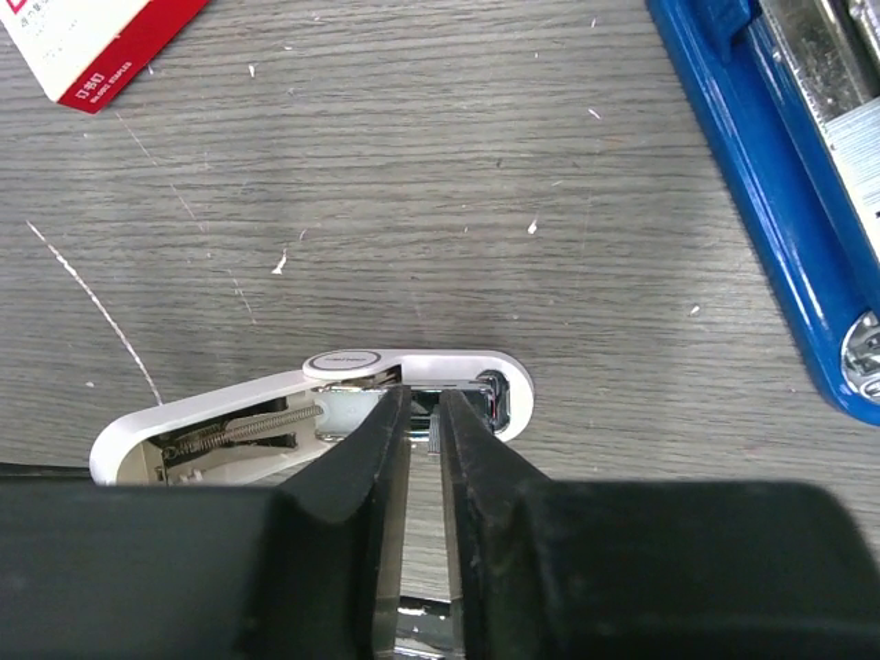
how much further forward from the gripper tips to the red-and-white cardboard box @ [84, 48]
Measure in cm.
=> 7.6
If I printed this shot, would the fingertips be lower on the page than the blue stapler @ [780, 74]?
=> yes
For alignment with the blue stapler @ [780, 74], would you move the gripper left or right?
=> right
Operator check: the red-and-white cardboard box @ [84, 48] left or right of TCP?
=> left
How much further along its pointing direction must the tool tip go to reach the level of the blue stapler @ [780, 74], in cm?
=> 2.9
